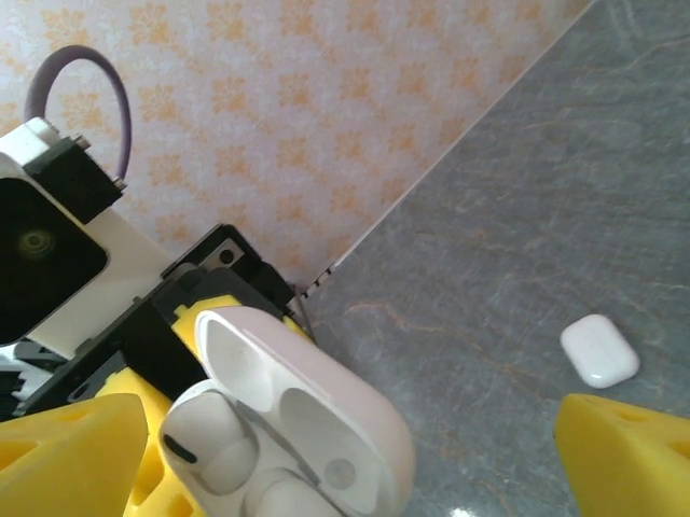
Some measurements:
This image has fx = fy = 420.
Input: For the earbud near 205,436 to come late in a sideways sweep across the picture, which side should the sweep start on, right or left?
(a) right
(b) left
Output: a
Input: If a grasp were aimed at the exact centre of this view, on which side of the earbud near 205,436 would the gripper close, right or left?
(a) left
(b) right
Output: b
